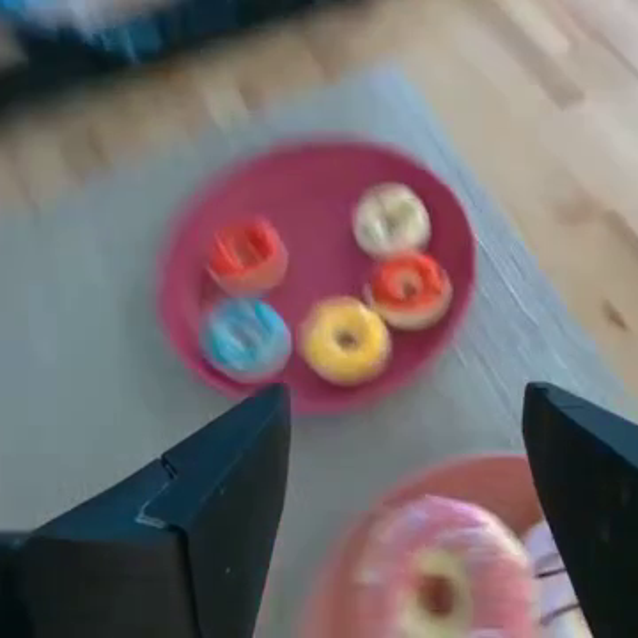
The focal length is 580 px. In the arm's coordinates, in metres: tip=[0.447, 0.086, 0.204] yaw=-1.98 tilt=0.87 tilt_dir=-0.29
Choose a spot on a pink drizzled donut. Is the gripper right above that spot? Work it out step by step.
Pink drizzled donut: at (445, 576)
Spot straight below the gripper: (438, 542)
Error right in the image: about 0.003 m
Error up in the image: about -0.014 m
Image right, in the arm's axes = (cos(yaw), sin(yaw)) = (cos(-1.98), sin(-1.98)) = (-0.398, -0.917)
Image up, in the arm's axes = (-sin(yaw), cos(yaw)) = (0.917, -0.398)
Move = error right * image right + error up * image up = 0.003 * (-0.398, -0.917) + (-0.014) * (0.917, -0.398) = (-0.014, 0.003) m
Target = tip + move = (0.447, 0.086) + (-0.014, 0.003) = (0.433, 0.089) m
Length of the move = sqrt((-0.014)^2 + 0.003^2) = 0.014 m
Lined up (within 0.02 m)? 0.014 < 0.02, so yes
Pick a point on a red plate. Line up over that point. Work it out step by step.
Red plate: at (300, 185)
Spot straight below the gripper: (438, 542)
Error right in the image: about -0.084 m
Error up in the image: about 0.242 m
Image right, in the arm's axes = (cos(yaw), sin(yaw)) = (cos(-1.98), sin(-1.98)) = (-0.398, -0.917)
Image up, in the arm's axes = (-sin(yaw), cos(yaw)) = (0.917, -0.398)
Move = error right * image right + error up * image up = -0.084 * (-0.398, -0.917) + 0.242 * (0.917, -0.398) = (0.255, -0.019) m
Target = tip + move = (0.447, 0.086) + (0.255, -0.019) = (0.702, 0.067) m
Length of the move = sqrt(0.255^2 + (-0.019)^2) = 0.256 m
Lined up to begin with (within 0.02 m)? 0.256 >= 0.02, so no
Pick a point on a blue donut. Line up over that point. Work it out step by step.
Blue donut: at (245, 337)
Spot straight below the gripper: (438, 542)
Error right in the image: about -0.108 m
Error up in the image: about 0.119 m
Image right, in the arm's axes = (cos(yaw), sin(yaw)) = (cos(-1.98), sin(-1.98)) = (-0.398, -0.917)
Image up, in the arm's axes = (-sin(yaw), cos(yaw)) = (0.917, -0.398)
Move = error right * image right + error up * image up = -0.108 * (-0.398, -0.917) + 0.119 * (0.917, -0.398) = (0.152, 0.052) m
Target = tip + move = (0.447, 0.086) + (0.152, 0.052) = (0.599, 0.138) m
Length of the move = sqrt(0.152^2 + 0.052^2) = 0.161 m
Lined up to begin with (within 0.02 m)? 0.161 >= 0.02, so no
